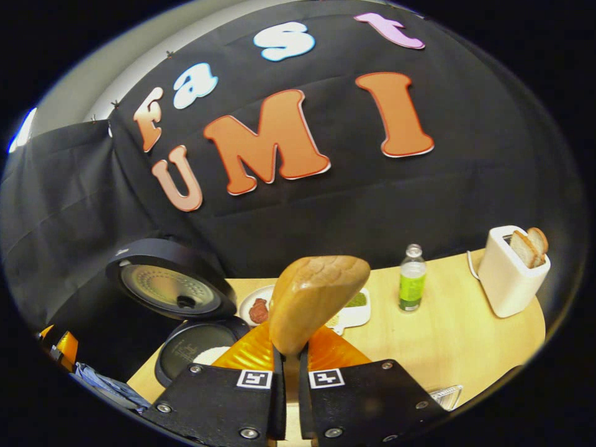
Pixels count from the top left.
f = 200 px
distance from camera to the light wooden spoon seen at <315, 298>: 3 inches
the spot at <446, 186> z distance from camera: 18 inches
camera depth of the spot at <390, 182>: 20 inches
